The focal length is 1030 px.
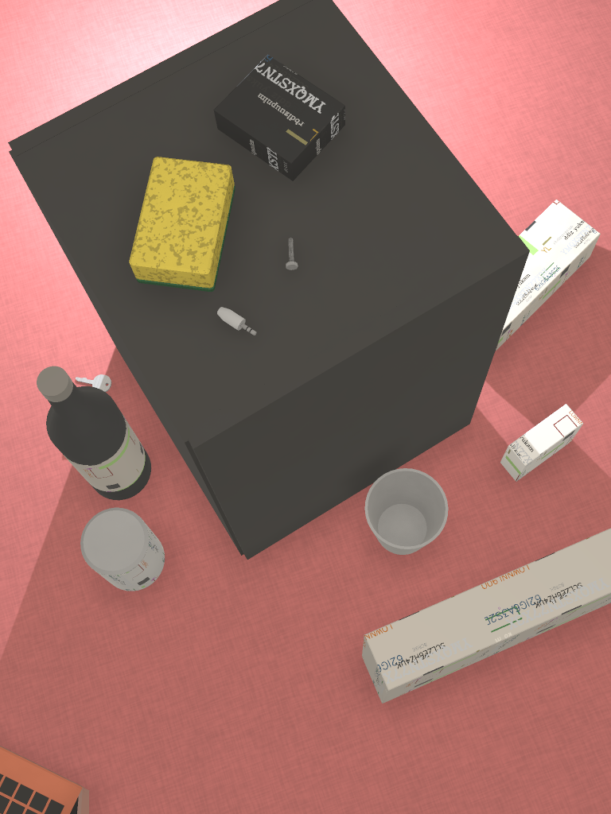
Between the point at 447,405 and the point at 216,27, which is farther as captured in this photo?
the point at 216,27

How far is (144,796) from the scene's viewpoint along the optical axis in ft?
3.686

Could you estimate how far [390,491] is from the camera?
117.5 centimetres

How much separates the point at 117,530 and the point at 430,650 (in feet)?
1.188

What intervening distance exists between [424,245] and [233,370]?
187 mm

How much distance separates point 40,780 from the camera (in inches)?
44.17

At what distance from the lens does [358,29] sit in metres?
1.449

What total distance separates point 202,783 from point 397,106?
0.735 metres

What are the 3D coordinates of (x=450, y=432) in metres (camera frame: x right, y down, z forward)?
(0.173, 0.030, 1.229)

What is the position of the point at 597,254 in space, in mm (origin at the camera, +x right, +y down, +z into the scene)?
(373, -194, 1318)

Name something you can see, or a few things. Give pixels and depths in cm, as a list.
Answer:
- bottle (94, 436): 104.7 cm
- box (280, 117): 85.2 cm

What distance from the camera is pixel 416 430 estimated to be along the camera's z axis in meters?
1.129

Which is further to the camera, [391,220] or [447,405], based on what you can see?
[447,405]

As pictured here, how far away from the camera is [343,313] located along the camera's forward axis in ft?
2.699

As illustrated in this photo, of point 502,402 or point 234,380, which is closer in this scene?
point 234,380

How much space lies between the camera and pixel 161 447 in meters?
1.256

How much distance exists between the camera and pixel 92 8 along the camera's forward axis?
1480mm

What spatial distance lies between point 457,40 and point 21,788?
1.106 m
